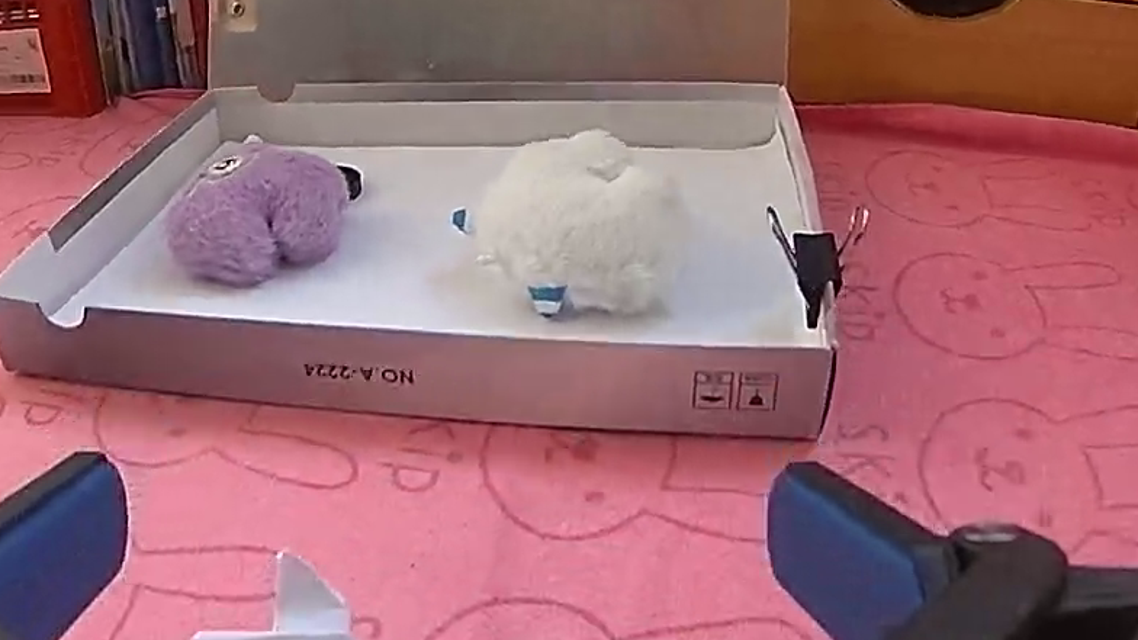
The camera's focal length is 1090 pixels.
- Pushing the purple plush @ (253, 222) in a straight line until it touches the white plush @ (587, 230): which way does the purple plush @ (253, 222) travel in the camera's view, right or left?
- Right
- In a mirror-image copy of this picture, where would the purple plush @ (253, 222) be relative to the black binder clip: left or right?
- Right
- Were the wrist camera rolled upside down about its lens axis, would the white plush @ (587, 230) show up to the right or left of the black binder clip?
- Right
